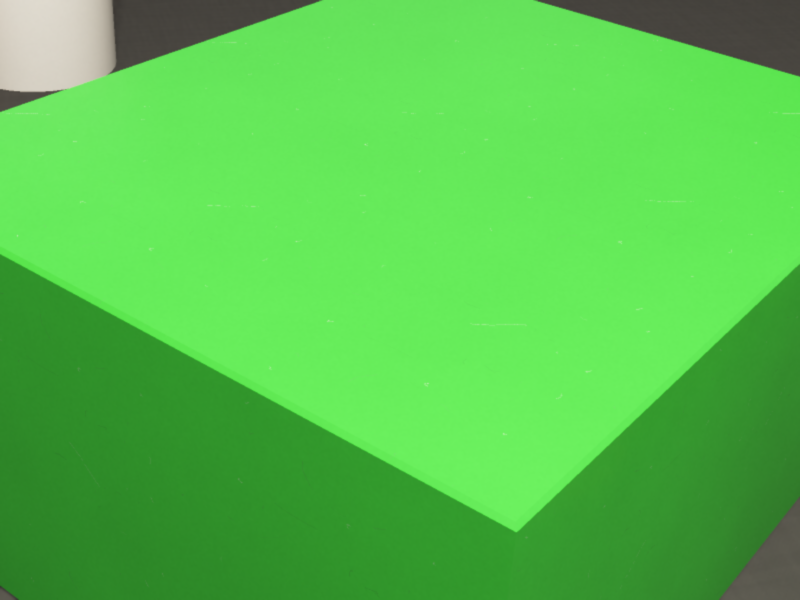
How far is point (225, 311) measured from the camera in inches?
7.88

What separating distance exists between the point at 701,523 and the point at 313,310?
8.9 centimetres

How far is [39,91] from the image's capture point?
1.604ft

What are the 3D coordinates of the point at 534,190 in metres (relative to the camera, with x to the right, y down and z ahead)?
(0.026, -0.021, 0.243)

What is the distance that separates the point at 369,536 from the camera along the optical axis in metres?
0.181

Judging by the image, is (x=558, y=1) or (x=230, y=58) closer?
(x=230, y=58)

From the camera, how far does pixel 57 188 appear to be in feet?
0.762

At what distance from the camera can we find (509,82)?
0.947 feet

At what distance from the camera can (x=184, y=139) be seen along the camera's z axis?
25.3 centimetres

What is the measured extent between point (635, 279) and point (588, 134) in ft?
0.195

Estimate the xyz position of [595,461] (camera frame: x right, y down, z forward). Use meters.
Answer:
(0.027, 0.023, 0.176)

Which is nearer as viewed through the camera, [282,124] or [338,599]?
[338,599]

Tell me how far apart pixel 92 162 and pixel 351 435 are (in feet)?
0.316

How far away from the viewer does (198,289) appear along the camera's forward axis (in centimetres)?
20.5

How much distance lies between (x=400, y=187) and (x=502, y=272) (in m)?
0.035

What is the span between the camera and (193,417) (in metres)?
0.197

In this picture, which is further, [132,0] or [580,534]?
[132,0]

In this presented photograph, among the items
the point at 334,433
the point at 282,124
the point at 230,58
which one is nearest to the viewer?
the point at 334,433

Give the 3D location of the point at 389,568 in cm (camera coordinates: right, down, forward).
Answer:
(-0.2, 3.9, 18.1)

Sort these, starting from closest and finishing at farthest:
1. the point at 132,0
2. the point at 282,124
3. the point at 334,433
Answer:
the point at 334,433
the point at 282,124
the point at 132,0

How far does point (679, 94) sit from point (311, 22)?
0.305 feet

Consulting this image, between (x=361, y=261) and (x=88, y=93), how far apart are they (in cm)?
8.9

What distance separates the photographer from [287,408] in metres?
0.181
